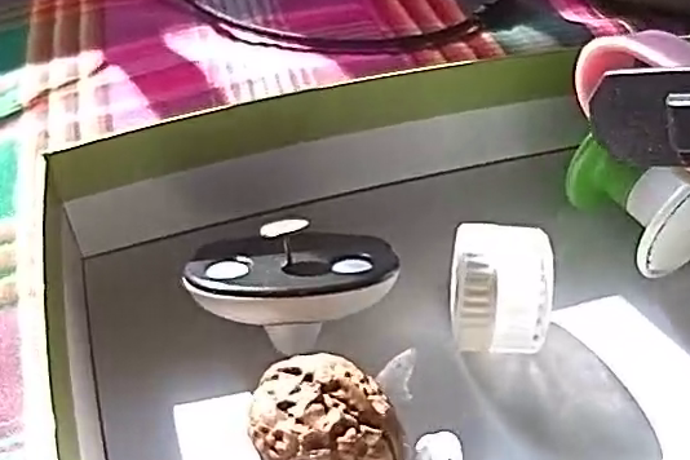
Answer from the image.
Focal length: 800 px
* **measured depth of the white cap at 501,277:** 15.9 centimetres
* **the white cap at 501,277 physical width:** 2.0 centimetres
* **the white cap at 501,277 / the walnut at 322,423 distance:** 4.8 centimetres
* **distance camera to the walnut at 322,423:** 13.6 centimetres
